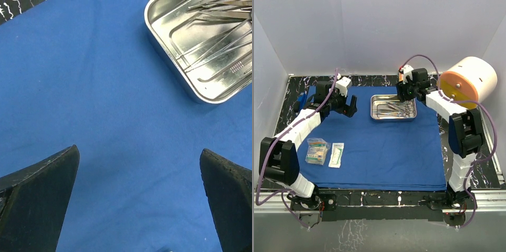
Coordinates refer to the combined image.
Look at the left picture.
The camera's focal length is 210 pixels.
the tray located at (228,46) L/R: right
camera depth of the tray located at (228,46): 302 mm
